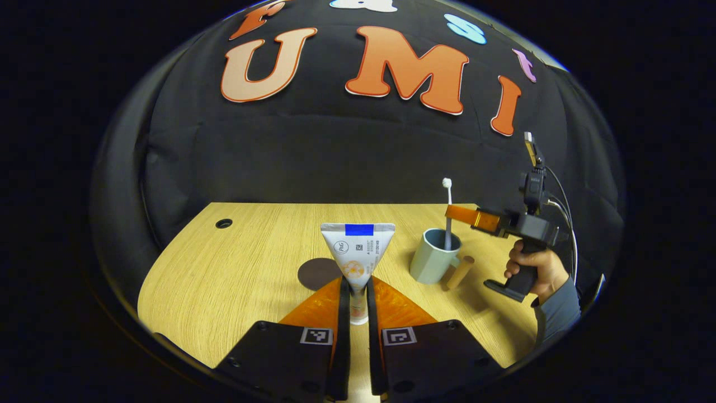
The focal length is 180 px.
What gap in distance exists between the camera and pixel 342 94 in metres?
0.50

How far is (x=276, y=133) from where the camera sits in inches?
21.87

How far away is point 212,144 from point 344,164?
0.58m

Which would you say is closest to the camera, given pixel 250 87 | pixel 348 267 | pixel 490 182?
pixel 348 267

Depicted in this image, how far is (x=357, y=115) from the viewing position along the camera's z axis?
55.5cm

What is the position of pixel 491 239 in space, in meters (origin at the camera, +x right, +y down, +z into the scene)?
(0.534, 0.157, 0.553)

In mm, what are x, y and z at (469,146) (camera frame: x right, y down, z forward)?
(513, -300, 669)

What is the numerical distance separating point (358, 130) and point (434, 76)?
40.3 centimetres

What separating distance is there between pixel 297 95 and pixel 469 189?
0.92 metres

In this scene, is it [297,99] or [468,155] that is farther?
[468,155]

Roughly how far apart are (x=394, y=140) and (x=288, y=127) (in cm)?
39.3

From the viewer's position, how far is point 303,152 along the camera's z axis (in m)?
0.61

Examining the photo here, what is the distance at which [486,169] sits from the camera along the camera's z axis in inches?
29.45

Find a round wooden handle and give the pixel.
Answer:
(458, 274)

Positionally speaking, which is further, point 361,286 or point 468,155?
point 468,155

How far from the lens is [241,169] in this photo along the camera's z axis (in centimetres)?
61.2

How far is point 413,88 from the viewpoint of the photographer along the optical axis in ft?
1.65

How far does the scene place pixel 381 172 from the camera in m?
0.70
